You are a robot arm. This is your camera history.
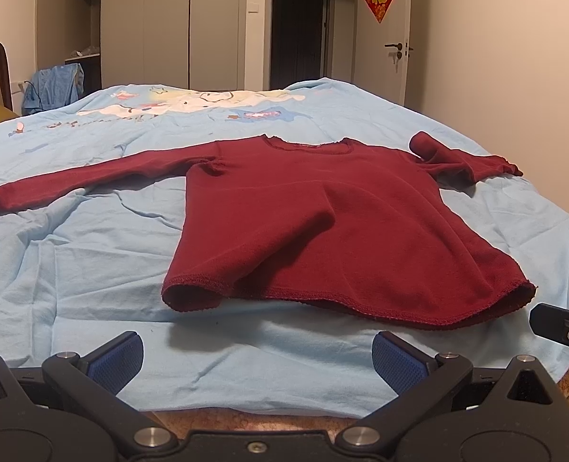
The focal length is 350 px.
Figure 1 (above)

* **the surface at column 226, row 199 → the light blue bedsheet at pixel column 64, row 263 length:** 0.21 m
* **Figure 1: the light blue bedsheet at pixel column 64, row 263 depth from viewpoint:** 0.30 m
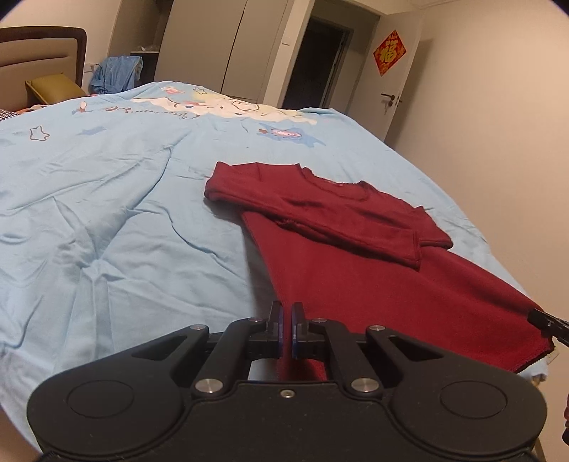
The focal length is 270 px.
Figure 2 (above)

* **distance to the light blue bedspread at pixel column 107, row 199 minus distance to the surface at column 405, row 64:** -1.57 m
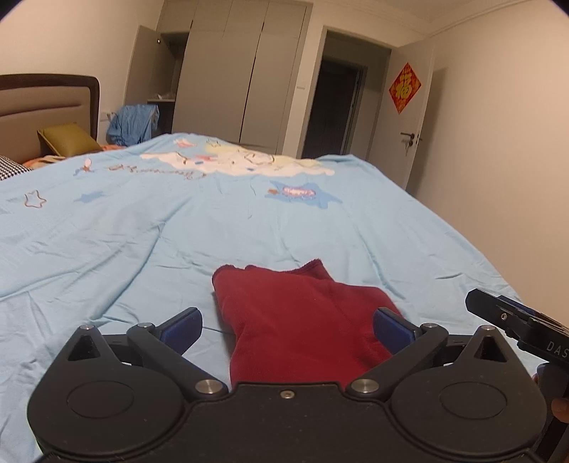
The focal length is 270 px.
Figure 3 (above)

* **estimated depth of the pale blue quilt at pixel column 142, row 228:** 0.47 m
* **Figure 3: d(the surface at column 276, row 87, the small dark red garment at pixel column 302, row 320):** 2.83 m
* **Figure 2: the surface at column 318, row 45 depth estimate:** 3.51 m
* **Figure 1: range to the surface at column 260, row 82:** 2.97 m
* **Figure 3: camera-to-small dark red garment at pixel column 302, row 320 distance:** 0.31 m
